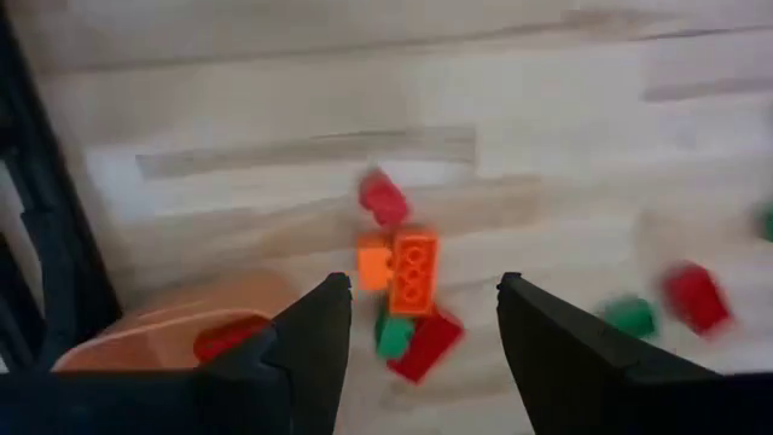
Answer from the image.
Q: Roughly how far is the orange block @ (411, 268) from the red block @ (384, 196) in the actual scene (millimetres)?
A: roughly 58 mm
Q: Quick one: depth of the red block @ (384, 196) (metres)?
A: 0.276 m from the camera.
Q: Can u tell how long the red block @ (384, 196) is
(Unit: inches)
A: close to 1.7 in
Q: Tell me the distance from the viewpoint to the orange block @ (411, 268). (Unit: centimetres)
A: About 28.9 cm from the camera.
